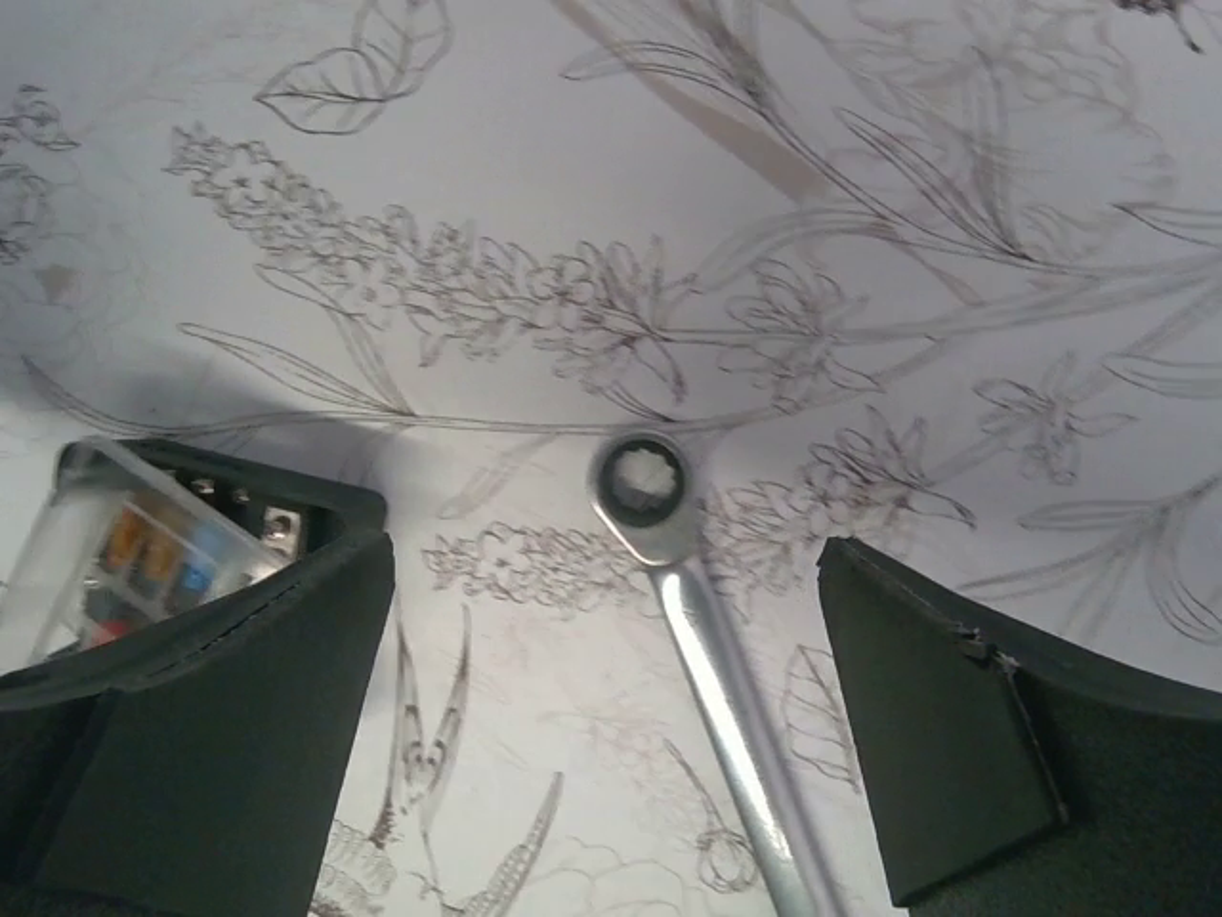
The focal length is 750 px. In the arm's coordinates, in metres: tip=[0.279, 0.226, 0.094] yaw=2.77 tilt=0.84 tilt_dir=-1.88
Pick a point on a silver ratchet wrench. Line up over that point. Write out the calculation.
Silver ratchet wrench: pixel (642, 482)
Going straight down, the gripper lands at: (618, 513)
Offset right in the picture ~ 0.006 m
Offset up in the picture ~ 0.009 m
Picture right, in the arm's axes = (cos(yaw), sin(yaw)) = (cos(2.77), sin(2.77)) = (-0.932, 0.363)
Picture up, in the arm's axes = (-sin(yaw), cos(yaw)) = (-0.363, -0.932)
Move = offset right * picture right + offset up * picture up = 0.006 * (-0.932, 0.363) + 0.009 * (-0.363, -0.932) = (-0.009, -0.006) m
Target = tip + move = (0.279, 0.226) + (-0.009, -0.006) = (0.270, 0.220) m
Distance to move = sqrt((-0.009)**2 + (-0.006)**2) = 0.011 m
Already lined up (within 0.02 m)? 0.011 < 0.02, so yes
